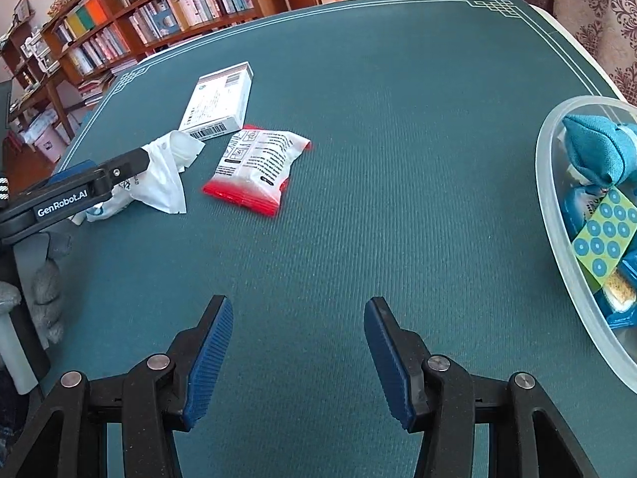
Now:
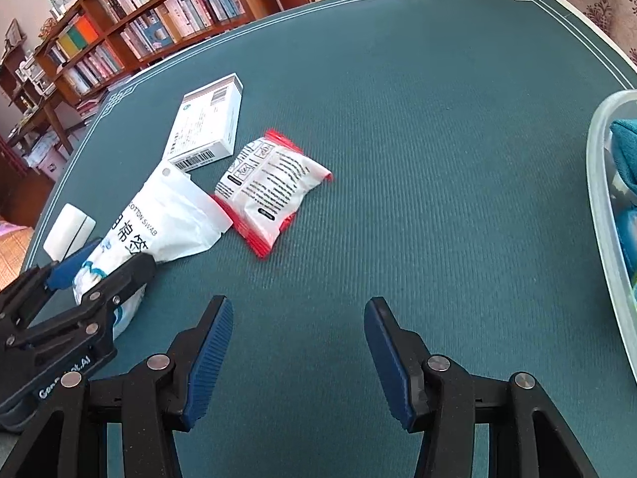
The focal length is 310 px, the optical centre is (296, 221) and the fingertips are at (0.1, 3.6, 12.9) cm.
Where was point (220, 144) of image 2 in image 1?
[233, 119]
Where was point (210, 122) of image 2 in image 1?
[224, 100]
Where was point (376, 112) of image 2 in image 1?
[369, 108]
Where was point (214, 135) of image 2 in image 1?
[228, 111]
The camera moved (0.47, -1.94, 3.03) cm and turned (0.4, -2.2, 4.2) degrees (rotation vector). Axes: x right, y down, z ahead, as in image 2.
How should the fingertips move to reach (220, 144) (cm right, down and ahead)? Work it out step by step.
Match in image 1: (233, 119)
Lens distortion: too large to triangulate
Depth by eye ~ 22.8 cm
Right of the camera ~ -5.9 cm
Down from the camera ~ -5.9 cm
Offset = (right, down, depth) - fingertips = (-5.9, -5.9, 22.8) - (0.1, 3.6, 12.9) = (-6.0, -9.5, 9.9) cm
Between the fingers? no
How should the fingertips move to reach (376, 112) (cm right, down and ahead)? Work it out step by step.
Match in image 1: (369, 108)
Lens distortion: small
With the camera's turn undone = (369, 108) rotated by (-0.4, 2.2, -4.2) degrees = (373, 104)
Shift in y = 104 - 112 = -8 px, too small to triangulate
Depth by eye ~ 20.9 cm
Right of the camera ~ 5.7 cm
Down from the camera ~ -7.9 cm
Offset = (right, down, depth) - fingertips = (5.7, -7.9, 20.9) - (0.1, 3.6, 12.9) = (5.6, -11.5, 8.0) cm
Between the fingers? no
